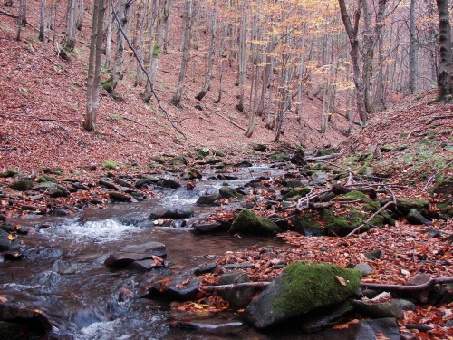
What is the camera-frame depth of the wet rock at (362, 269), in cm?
403.1
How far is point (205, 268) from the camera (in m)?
4.633
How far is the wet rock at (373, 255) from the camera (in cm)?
456.2
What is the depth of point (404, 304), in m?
3.166
